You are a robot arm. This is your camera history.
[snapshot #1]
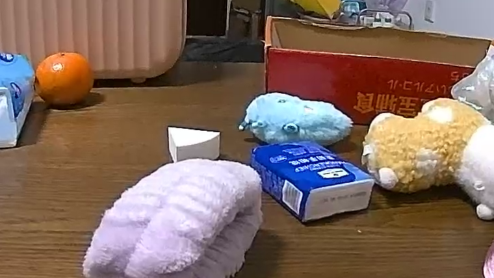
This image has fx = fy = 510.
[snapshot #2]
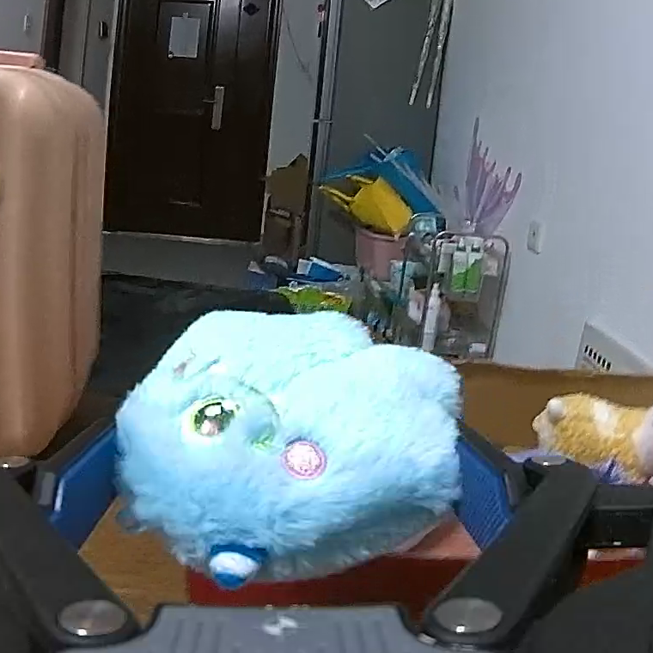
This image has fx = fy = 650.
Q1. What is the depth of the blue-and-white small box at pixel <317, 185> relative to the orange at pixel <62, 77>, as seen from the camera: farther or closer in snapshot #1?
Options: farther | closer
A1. closer

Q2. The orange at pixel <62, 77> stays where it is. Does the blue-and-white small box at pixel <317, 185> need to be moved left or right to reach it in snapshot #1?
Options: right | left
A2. left

